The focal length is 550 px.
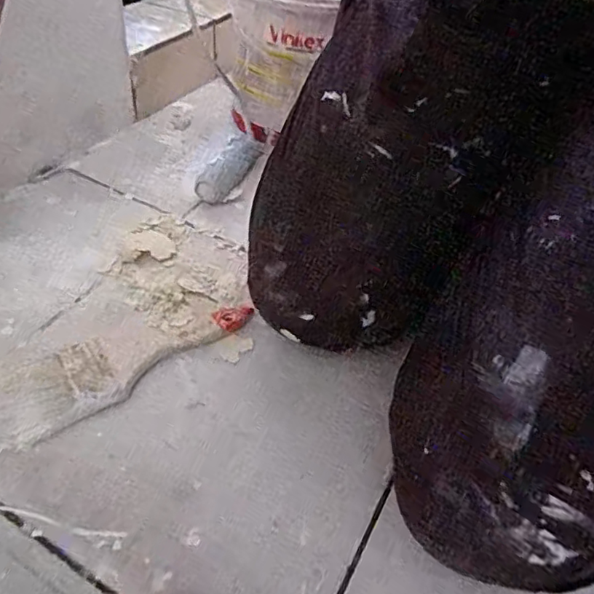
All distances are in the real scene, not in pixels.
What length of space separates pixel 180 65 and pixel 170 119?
3.10 inches

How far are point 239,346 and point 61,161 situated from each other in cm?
34.4

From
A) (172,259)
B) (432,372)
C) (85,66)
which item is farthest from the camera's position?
(85,66)

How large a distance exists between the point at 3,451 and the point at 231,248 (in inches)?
10.44

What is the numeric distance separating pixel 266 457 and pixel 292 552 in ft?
0.222

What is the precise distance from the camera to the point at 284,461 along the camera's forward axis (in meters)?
0.402

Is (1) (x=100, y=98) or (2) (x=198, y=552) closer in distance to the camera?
(2) (x=198, y=552)

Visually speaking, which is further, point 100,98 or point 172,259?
point 100,98

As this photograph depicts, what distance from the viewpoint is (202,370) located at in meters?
0.438

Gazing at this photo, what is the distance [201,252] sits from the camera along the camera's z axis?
535 mm

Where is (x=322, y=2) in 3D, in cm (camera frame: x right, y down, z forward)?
(2.6, -30.1, 54.1)

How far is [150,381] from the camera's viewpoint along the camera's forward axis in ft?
1.387

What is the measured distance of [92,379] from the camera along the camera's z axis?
0.409m

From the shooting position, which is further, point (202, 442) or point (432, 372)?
point (202, 442)

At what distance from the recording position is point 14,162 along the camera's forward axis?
56.5 cm

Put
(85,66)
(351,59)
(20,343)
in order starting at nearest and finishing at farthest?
(351,59) → (20,343) → (85,66)

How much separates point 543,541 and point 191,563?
0.202 metres

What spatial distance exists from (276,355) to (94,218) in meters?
0.257

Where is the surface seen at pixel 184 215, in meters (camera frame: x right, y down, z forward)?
(-0.120, -0.087, 0.573)

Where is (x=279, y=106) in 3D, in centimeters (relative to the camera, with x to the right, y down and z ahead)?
(-2.1, -22.3, 62.8)

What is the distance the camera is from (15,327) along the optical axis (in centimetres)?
45.4

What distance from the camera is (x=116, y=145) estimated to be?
2.210 feet

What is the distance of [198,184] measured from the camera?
590 millimetres
